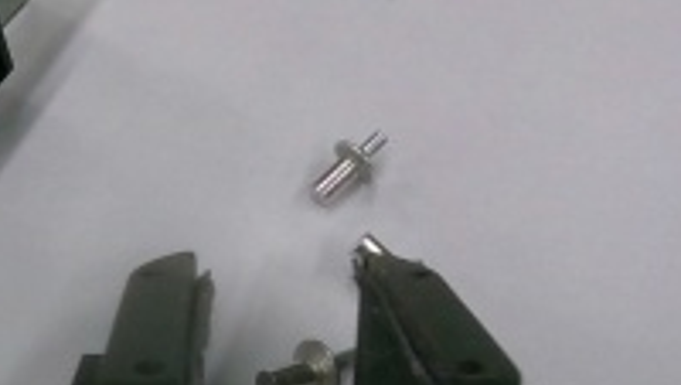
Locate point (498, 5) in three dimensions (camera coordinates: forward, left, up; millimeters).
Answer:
(180, -34, 41)

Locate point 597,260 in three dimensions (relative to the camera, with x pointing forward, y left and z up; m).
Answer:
(0.140, -0.044, -0.013)

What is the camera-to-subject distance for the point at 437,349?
75mm

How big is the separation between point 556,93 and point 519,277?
0.161ft

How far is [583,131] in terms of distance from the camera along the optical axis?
16.0cm

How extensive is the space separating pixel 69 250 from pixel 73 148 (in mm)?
22

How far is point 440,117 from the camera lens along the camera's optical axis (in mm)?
154

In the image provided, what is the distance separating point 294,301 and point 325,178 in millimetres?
24

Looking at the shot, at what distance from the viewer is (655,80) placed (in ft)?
0.572

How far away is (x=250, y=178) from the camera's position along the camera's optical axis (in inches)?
5.29

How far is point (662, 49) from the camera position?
18.1cm

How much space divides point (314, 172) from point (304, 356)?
1.57 inches

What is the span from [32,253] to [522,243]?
8.5 centimetres

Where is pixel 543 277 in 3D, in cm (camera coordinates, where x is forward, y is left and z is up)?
(13.5, -3.4, -1.5)

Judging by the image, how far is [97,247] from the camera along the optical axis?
0.118 metres

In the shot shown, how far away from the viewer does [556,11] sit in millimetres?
183

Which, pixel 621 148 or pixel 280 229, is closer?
pixel 280 229

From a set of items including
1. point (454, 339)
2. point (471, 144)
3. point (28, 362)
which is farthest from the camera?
point (471, 144)

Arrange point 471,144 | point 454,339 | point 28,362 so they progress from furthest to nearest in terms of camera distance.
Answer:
point 471,144, point 28,362, point 454,339

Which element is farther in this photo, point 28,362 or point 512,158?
point 512,158

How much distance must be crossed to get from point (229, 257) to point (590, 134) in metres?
0.080

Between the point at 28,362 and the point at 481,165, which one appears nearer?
the point at 28,362

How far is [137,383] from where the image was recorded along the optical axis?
0.224 feet
